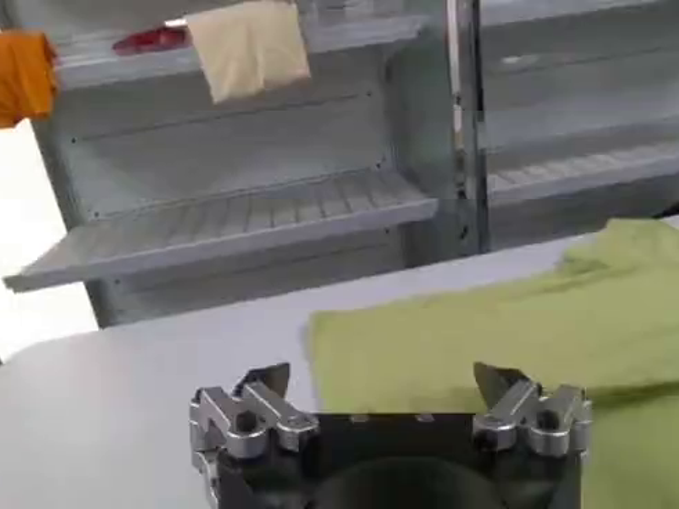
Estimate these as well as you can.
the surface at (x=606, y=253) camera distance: 47.0 cm
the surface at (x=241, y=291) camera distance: 135.1 cm
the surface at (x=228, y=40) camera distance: 83.8 cm
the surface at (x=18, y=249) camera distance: 141.7 cm
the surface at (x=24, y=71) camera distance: 80.7 cm
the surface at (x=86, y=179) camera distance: 123.1 cm
